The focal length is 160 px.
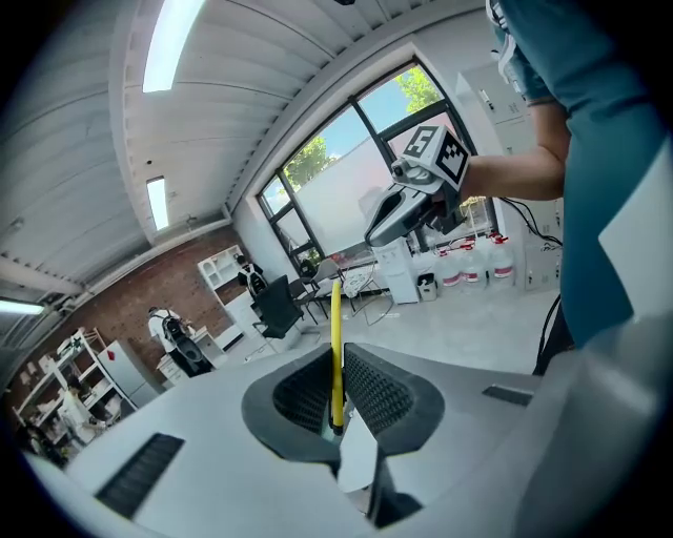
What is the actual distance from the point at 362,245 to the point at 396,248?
114.3cm

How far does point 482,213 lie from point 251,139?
12.183ft

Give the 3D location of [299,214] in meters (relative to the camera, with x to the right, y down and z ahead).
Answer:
(-0.847, -1.097, 3.135)

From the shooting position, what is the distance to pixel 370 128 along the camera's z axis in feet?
5.691

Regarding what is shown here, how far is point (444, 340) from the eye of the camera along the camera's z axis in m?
1.261

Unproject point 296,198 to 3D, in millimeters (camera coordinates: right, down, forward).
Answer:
(-902, -1431, 3032)

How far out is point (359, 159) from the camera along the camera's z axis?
6.918 ft

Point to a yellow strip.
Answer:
(335, 346)

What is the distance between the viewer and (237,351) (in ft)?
9.455

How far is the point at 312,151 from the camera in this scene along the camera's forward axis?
2.378m

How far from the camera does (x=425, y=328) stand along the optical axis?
152.2cm

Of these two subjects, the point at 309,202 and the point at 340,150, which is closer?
the point at 340,150

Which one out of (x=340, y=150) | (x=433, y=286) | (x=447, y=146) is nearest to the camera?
(x=447, y=146)

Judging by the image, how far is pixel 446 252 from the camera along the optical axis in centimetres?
162.9

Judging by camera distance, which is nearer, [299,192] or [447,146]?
[447,146]

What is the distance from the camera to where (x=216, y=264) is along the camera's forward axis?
3.346 metres

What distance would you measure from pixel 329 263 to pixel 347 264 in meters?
0.517

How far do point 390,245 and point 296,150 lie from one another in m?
2.441
